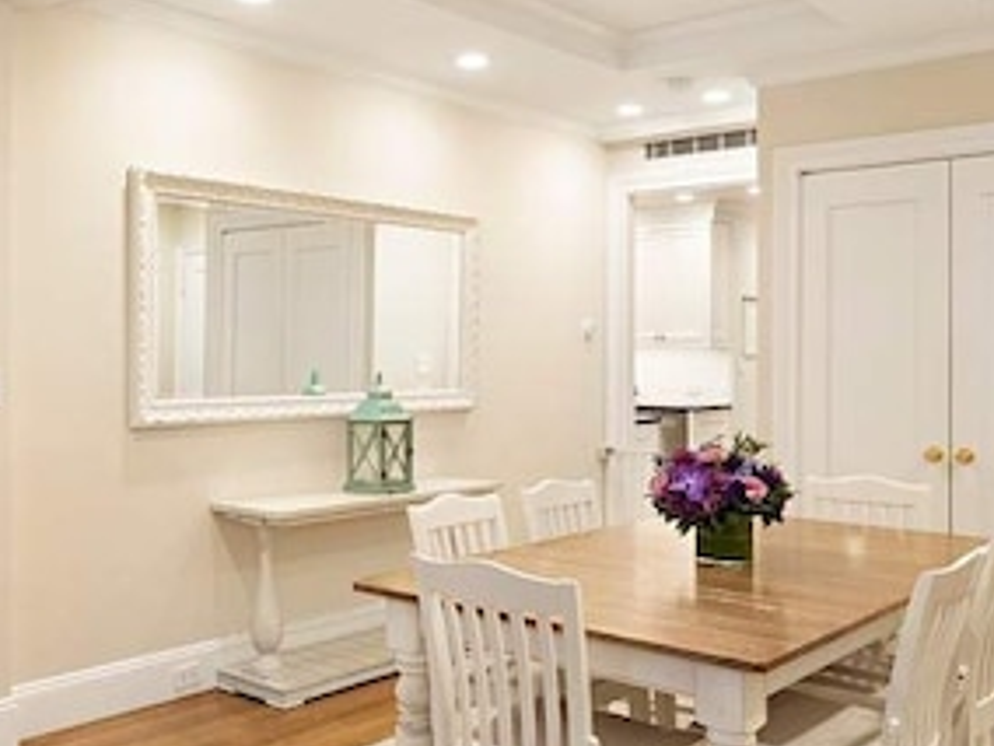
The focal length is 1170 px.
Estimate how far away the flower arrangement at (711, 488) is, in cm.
298.6
